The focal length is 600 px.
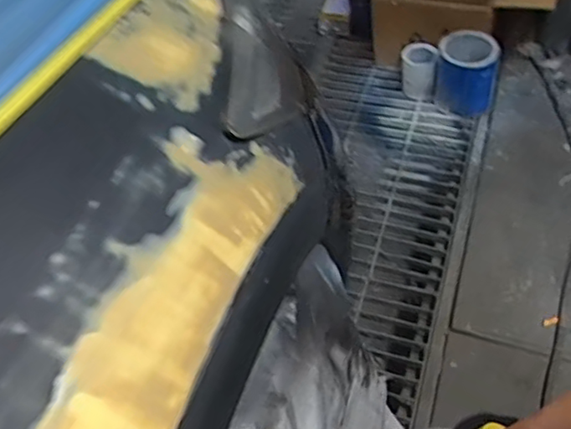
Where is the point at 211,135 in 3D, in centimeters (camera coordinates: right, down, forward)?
(-7.3, -7.8, 59.3)

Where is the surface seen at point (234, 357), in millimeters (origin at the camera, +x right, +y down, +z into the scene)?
(-46, 131, 561)

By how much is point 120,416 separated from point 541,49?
144.3 centimetres

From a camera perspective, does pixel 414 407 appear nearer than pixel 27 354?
No

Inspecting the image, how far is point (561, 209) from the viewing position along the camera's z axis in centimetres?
142.7

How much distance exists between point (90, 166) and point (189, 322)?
15.5cm

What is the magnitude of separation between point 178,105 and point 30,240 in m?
0.210

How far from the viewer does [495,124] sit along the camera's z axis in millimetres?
1582

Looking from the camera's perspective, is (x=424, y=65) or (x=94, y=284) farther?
(x=424, y=65)

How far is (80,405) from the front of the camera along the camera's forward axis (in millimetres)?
422

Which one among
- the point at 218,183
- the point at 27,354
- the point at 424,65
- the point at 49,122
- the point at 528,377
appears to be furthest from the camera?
the point at 424,65

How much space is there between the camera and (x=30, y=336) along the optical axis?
0.425 m

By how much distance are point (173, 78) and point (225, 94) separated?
0.058 m

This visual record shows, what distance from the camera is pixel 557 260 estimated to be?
1.361 meters

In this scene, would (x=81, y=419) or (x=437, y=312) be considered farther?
(x=437, y=312)

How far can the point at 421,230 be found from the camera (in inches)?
58.55

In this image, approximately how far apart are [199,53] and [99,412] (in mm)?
393

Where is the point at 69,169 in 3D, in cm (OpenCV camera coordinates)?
(-17.6, -3.7, 49.7)

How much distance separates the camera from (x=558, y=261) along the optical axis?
1.362 meters

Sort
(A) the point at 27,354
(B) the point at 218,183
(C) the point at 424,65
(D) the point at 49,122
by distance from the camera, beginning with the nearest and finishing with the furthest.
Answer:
(A) the point at 27,354, (D) the point at 49,122, (B) the point at 218,183, (C) the point at 424,65

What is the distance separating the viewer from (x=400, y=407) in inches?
49.48

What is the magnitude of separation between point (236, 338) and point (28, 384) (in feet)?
0.628

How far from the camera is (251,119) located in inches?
25.38
